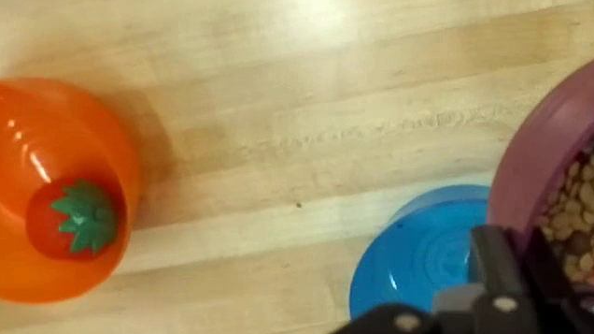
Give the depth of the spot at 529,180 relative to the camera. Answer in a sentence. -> The spot at 529,180 appears at a camera distance of 16.1 cm.
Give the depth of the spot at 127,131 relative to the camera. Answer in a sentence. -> The spot at 127,131 appears at a camera distance of 37.6 cm.
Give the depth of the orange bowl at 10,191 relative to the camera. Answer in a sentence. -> The orange bowl at 10,191 appears at a camera distance of 39.6 cm.
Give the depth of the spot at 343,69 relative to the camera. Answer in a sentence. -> The spot at 343,69 appears at a camera distance of 34.4 cm.
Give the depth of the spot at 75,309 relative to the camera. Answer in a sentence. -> The spot at 75,309 appears at a camera distance of 42.8 cm.
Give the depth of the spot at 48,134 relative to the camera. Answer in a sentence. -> The spot at 48,134 appears at a camera distance of 38.4 cm.
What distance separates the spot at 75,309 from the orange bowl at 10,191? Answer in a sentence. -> The spot at 75,309 and the orange bowl at 10,191 are 8.1 cm apart.
